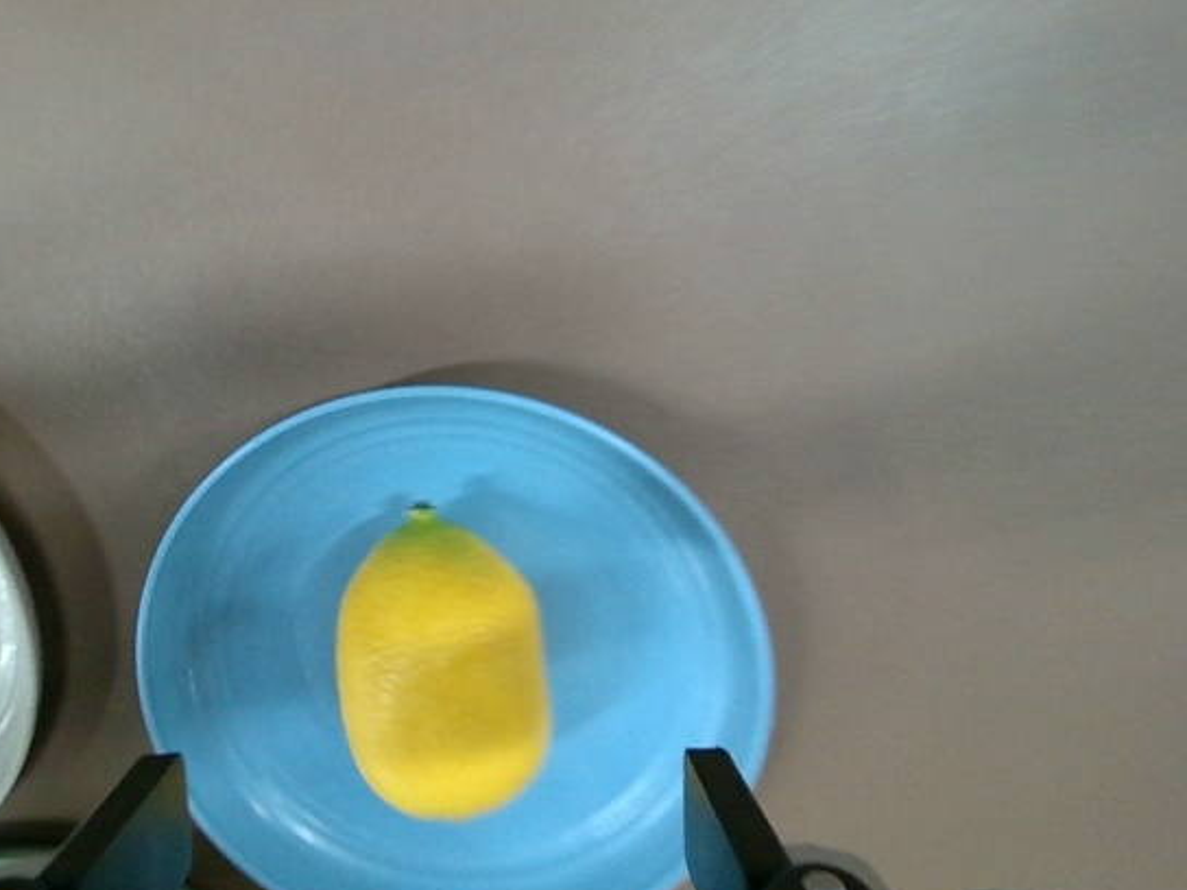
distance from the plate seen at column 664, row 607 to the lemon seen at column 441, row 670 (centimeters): 8.3
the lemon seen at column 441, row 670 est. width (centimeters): 5.7
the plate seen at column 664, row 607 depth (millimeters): 266
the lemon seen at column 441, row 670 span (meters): 0.088
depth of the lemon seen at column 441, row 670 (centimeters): 21.8
